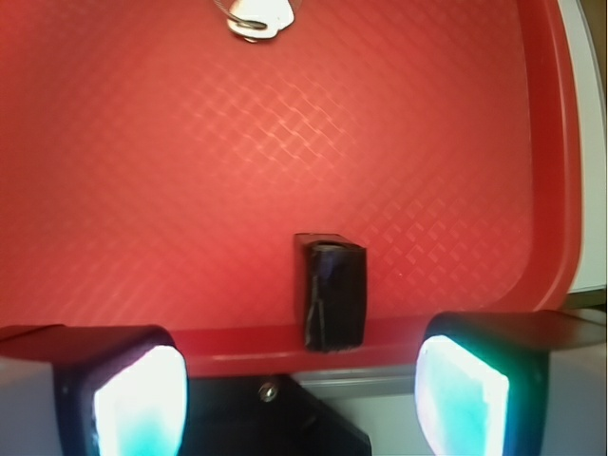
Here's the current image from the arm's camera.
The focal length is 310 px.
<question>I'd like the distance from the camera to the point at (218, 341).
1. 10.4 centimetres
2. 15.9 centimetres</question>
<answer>2. 15.9 centimetres</answer>
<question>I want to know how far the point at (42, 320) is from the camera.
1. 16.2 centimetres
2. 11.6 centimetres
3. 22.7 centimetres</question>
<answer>1. 16.2 centimetres</answer>
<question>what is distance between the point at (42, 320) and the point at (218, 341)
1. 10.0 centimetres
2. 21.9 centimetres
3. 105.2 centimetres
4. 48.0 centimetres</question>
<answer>1. 10.0 centimetres</answer>
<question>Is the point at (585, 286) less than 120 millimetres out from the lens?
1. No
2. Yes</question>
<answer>1. No</answer>
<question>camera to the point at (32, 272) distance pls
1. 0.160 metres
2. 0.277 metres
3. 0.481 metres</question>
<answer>1. 0.160 metres</answer>
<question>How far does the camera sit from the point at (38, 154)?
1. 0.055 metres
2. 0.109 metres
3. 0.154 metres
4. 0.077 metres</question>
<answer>3. 0.154 metres</answer>
